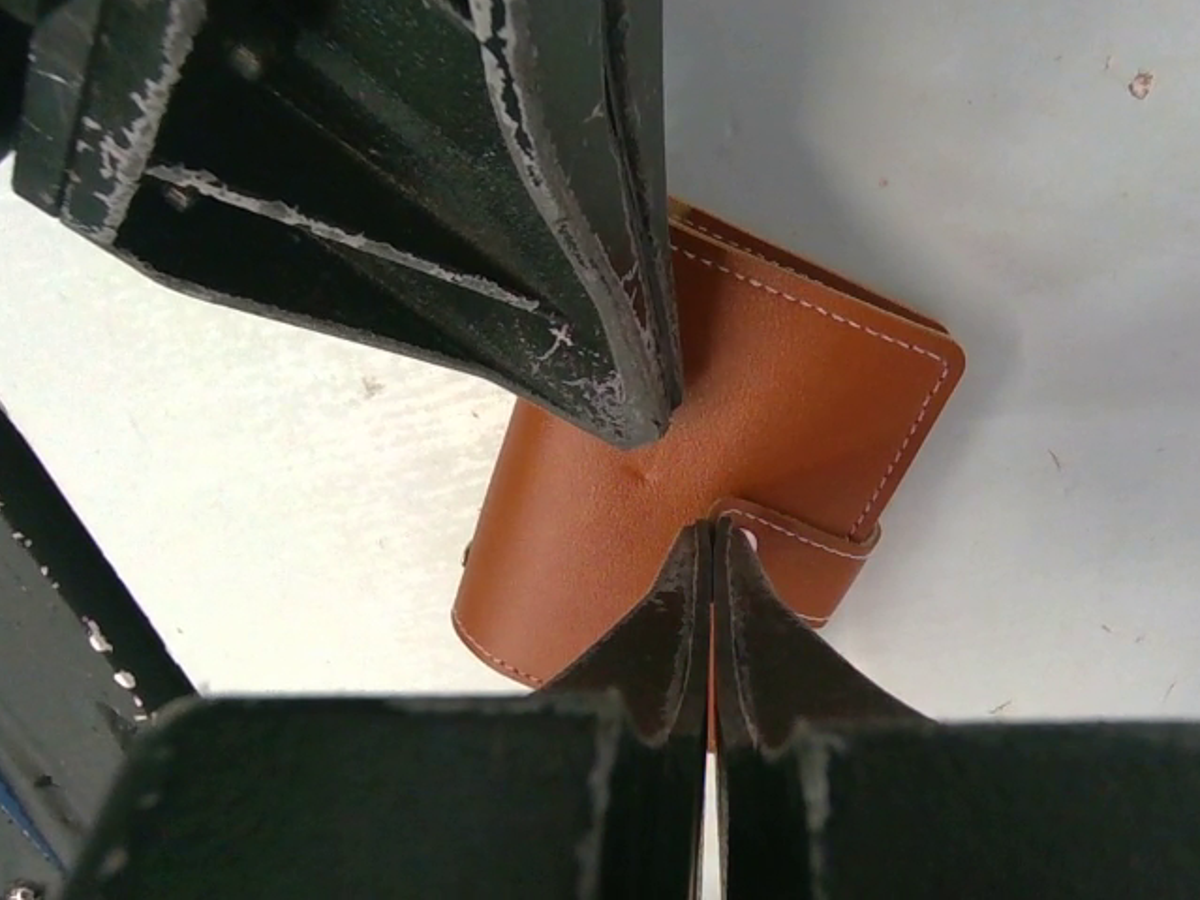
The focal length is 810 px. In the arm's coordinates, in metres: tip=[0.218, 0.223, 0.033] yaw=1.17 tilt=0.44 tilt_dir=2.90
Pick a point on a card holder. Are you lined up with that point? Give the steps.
Card holder: at (821, 369)
Where the gripper would land: (722, 468)
Offset right in the picture ≈ 0.018 m
Offset up in the picture ≈ 0.034 m
Picture right, in the arm's axes = (cos(yaw), sin(yaw)) = (cos(1.17), sin(1.17)) = (0.390, 0.921)
Picture up, in the arm's axes = (-sin(yaw), cos(yaw)) = (-0.921, 0.390)
Move = offset right × picture right + offset up × picture up = 0.018 × (0.390, 0.921) + 0.034 × (-0.921, 0.390) = (-0.024, 0.030) m
New position = tip + move = (0.218, 0.223) + (-0.024, 0.030) = (0.194, 0.253) m
Length of the move = √((-0.024)² + 0.030²) = 0.038 m
Lined up (within 0.02 m)? 0.038 ≥ 0.02, so no
